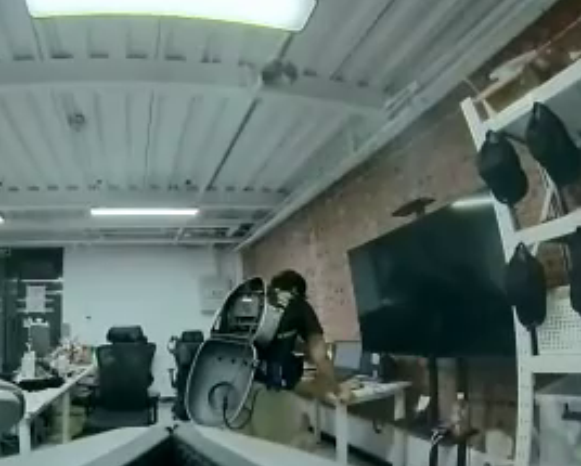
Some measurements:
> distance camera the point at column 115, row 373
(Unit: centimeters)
233 cm
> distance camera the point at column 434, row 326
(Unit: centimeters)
167 cm
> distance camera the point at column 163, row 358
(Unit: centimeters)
392 cm
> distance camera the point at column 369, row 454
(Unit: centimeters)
244 cm
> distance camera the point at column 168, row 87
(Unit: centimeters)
180 cm
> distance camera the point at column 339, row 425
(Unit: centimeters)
191 cm
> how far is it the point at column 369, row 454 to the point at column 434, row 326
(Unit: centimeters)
151 cm
